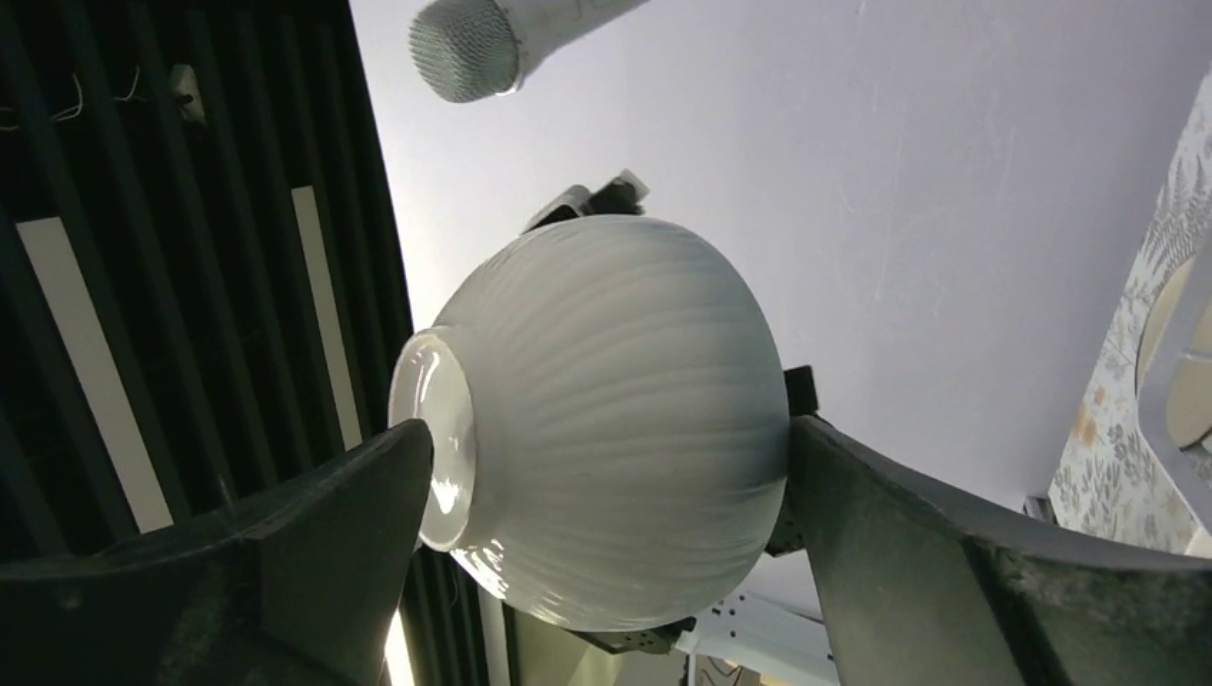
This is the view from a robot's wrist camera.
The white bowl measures 9.5 centimetres across.
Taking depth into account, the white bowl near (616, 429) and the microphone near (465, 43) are 20.3 centimetres apart.
